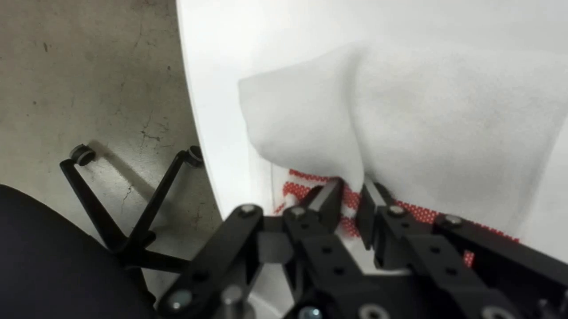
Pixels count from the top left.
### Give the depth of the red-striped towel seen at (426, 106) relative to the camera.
approx. 14.9 centimetres

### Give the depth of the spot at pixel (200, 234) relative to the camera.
approx. 108.8 centimetres

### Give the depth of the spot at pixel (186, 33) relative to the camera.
approx. 18.3 centimetres

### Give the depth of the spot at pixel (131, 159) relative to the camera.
approx. 106.2 centimetres

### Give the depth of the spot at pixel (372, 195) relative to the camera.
approx. 14.8 centimetres

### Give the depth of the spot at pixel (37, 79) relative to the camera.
approx. 107.3 centimetres

